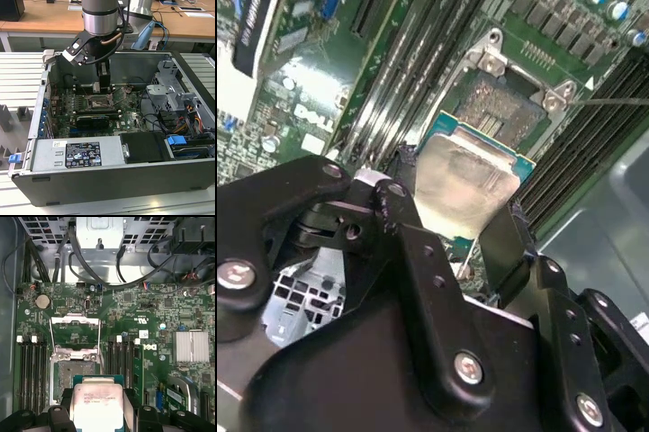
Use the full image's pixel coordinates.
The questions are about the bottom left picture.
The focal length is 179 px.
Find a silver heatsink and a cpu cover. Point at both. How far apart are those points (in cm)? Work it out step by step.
Silver heatsink: at (190, 347), depth: about 23.7 cm
Cpu cover: at (74, 332), depth: about 25.5 cm
Difference across the image: about 15.7 cm
Depth difference = 25.5 - 23.7 = 1.8 cm
Straight-line distance = sqrt(difference across the image^2 + depth difference^2) = sqrt(15.7^2 + 1.8^2) = 15.8 cm
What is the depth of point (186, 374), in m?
0.247
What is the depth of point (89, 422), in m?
0.153
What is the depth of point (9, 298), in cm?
24.3
